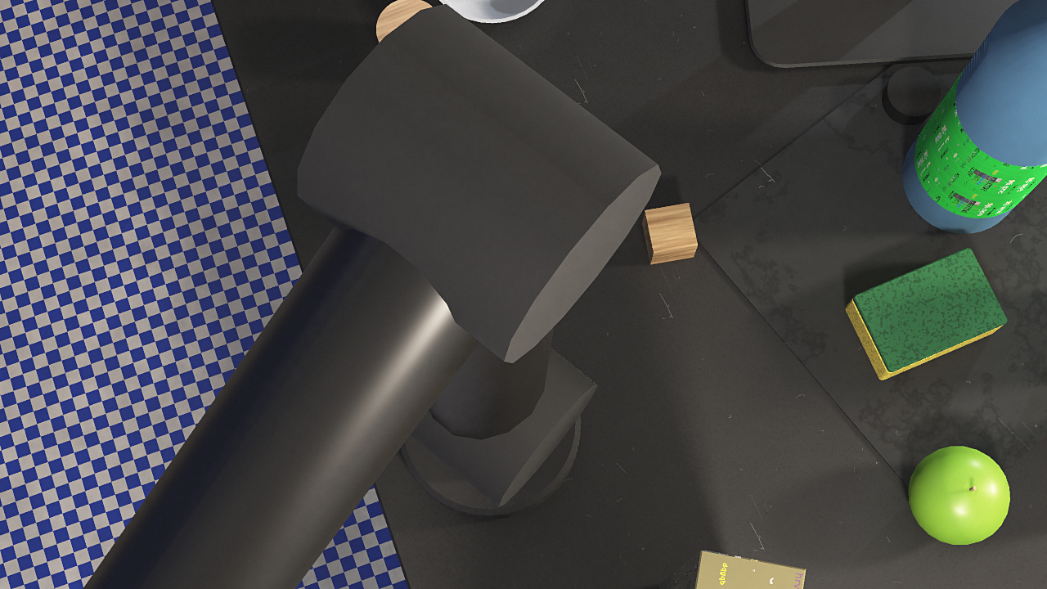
The sponge at x=925, y=313 or the spot at pixel x=498, y=455: which one is nearer the camera?
Answer: The spot at pixel x=498, y=455.
The spot at pixel x=445, y=316 or the cap at x=910, y=96: which one is nearer the camera?
Answer: The spot at pixel x=445, y=316.
The block at x=669, y=233 or the spot at pixel x=315, y=367: which one is nearer the camera?
Answer: The spot at pixel x=315, y=367.
The spot at pixel x=780, y=32 or the spot at pixel x=71, y=520: which one is nearer the camera?
Answer: The spot at pixel x=780, y=32.
The spot at pixel x=367, y=181: less than 0.3 meters from camera? (yes/no)
Answer: No.
What's the range from the camera to the spot at pixel x=487, y=20 in metres?
Answer: 1.176 meters.
If I drew a straight line from the spot at pixel x=367, y=181 to the sponge at x=925, y=313, how long would it be in metres?
Answer: 0.628 meters.
